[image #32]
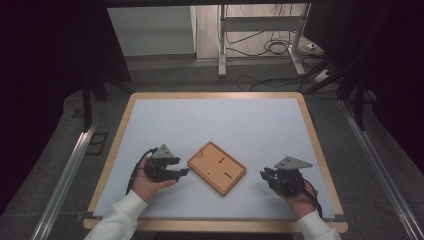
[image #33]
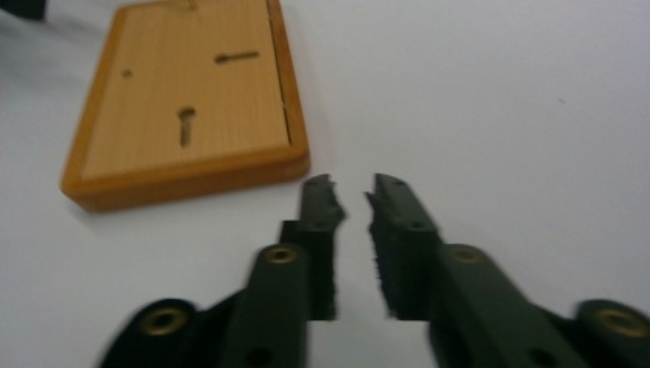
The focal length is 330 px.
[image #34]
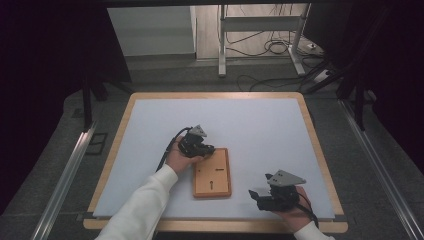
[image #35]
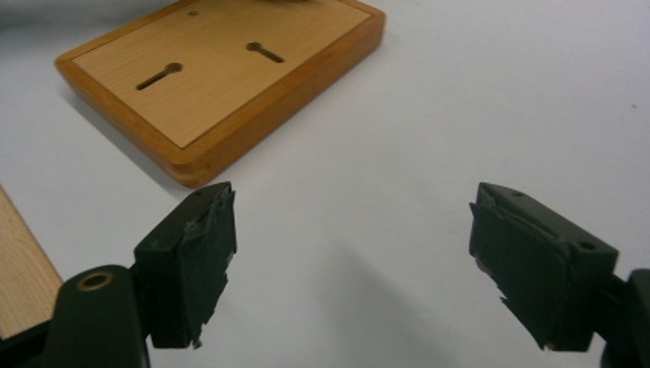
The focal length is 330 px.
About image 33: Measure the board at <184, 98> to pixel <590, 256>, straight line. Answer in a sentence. The Euclidean distance from the board at <184, 98> to pixel <590, 256> measures 218 mm.
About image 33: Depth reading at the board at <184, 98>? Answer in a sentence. The estimated depth of the board at <184, 98> from the camera is 184 mm.
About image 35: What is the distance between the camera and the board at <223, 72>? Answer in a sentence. In camera coordinates, the board at <223, 72> has a depth of 186 mm.
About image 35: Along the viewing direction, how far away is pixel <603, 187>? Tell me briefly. The camera is separated from pixel <603, 187> by 172 mm.
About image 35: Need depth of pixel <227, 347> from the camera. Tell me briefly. The distance between the lens and pixel <227, 347> is 127 mm.
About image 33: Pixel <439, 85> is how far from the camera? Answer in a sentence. From the look of it, pixel <439, 85> is 215 mm from the camera.
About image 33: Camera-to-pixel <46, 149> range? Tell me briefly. Pixel <46, 149> is at a depth of 197 mm.
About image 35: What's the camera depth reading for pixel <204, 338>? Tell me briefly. The z-distance from the camera to pixel <204, 338> is 129 mm.
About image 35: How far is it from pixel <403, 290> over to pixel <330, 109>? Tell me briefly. The 3D distance between pixel <403, 290> and pixel <330, 109> comes to 112 mm.
